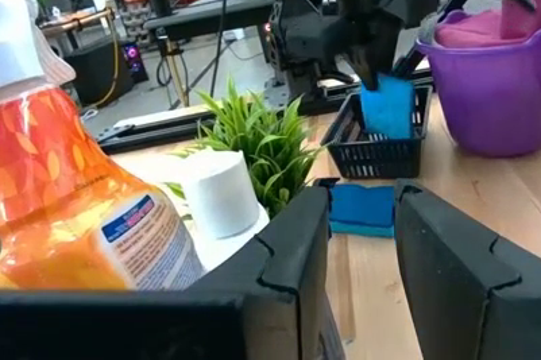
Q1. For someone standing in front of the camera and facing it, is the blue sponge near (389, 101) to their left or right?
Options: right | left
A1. left

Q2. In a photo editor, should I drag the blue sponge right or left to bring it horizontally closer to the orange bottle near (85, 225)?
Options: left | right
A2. left

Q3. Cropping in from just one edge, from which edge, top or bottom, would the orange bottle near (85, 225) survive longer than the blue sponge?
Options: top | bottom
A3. top

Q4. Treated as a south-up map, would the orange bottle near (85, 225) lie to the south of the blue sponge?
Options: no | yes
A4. no

